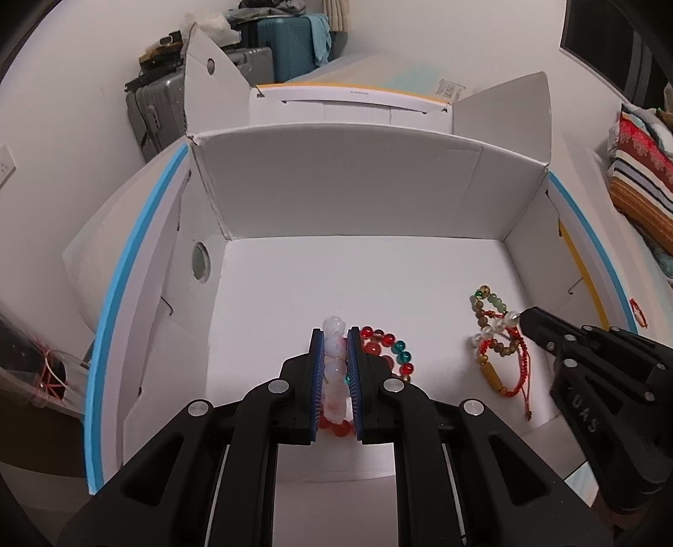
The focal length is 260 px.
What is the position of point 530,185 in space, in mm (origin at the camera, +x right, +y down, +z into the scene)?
(202, -94, 199)

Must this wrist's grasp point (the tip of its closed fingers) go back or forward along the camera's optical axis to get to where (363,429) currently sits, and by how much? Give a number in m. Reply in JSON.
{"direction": "back", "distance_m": 0.067}

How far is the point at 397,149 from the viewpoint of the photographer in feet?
0.59

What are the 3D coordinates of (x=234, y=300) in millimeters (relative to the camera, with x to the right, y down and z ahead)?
(-88, 21, 216)

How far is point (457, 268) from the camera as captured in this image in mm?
245

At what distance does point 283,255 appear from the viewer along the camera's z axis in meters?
0.24

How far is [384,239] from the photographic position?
26.0cm

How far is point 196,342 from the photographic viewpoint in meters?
0.17

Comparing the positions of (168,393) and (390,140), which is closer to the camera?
(168,393)

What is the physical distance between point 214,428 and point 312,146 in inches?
7.16

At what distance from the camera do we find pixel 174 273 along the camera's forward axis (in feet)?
0.48

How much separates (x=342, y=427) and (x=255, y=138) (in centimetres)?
21.4

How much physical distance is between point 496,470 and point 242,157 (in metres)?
0.22

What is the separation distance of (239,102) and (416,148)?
0.819 ft

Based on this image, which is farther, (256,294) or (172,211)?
(256,294)

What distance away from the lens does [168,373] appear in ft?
0.42

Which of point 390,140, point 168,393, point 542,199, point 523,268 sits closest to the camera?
point 168,393

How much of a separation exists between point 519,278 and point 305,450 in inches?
10.93

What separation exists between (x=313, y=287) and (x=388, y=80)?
835 millimetres

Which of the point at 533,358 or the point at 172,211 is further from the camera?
the point at 533,358

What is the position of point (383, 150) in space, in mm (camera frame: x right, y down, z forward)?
(38, -97, 180)

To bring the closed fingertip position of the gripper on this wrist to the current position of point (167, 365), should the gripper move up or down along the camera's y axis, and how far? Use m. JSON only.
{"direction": "down", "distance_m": 0.019}

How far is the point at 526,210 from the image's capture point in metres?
0.22

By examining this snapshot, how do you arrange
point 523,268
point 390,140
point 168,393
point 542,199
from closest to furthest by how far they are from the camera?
point 168,393 → point 390,140 → point 542,199 → point 523,268

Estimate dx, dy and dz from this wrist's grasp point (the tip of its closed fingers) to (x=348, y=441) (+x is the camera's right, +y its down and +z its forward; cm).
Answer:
(1.0, 8.4, 2.9)

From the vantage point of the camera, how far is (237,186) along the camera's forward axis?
0.20m

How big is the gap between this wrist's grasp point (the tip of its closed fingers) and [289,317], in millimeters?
89
